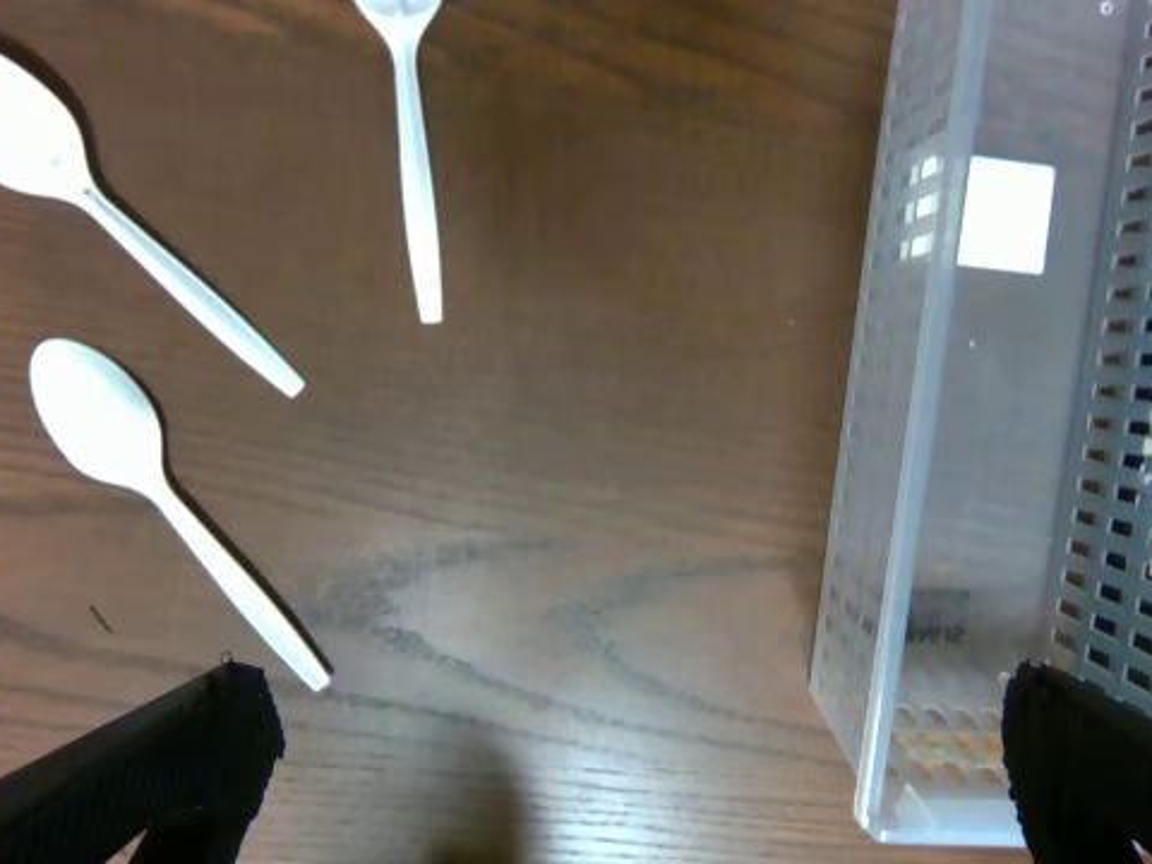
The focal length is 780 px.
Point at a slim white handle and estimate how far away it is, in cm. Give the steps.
Pixel: (174, 274)
Opposite edges: (86, 191), (296, 392)
Apparent size = √((296 - 86)² + (392 - 191)²) = 291 px
Physical size ≈ 10.4 cm
Distance from the camera = focal length · physical size / apparent size = 780 · 10.4 / 291 = 27.9 cm
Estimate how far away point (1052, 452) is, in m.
0.340
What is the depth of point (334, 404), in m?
0.305
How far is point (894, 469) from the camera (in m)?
0.257
